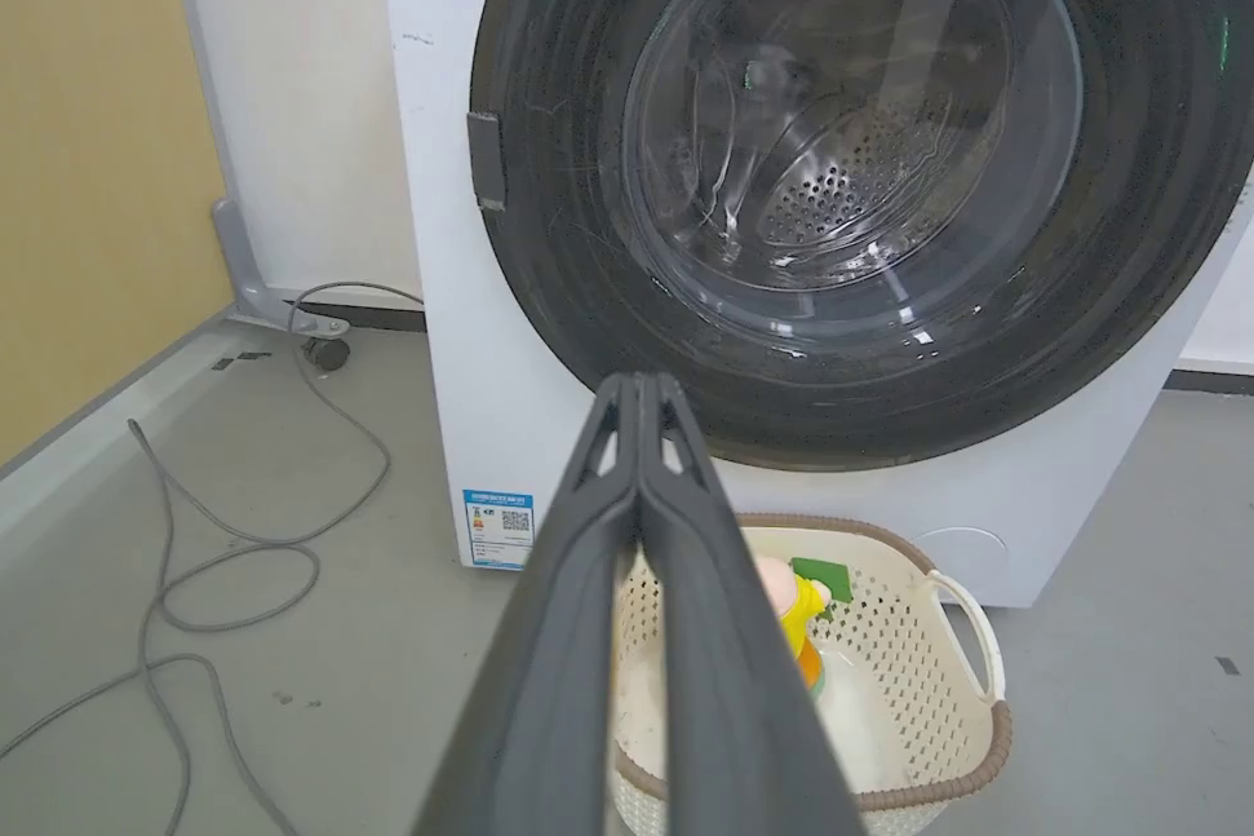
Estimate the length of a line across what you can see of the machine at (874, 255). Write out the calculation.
Real size ≈ 59.4 cm
Opposite edges: (419, 255), (1230, 255)
Size in pixels = 1230 − 419 = 811 px
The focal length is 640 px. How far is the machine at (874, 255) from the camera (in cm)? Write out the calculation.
Distance from the camera = focal length × real size / size in pixels = 640 × 59.4 / 811 = 46.9 cm
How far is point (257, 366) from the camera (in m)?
1.03
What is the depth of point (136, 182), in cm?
81.9
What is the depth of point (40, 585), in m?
0.65
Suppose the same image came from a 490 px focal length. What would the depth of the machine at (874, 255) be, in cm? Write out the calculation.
Distance from the camera = focal length × real size / size in pixels = 490 × 59.4 / 811 = 35.9 cm
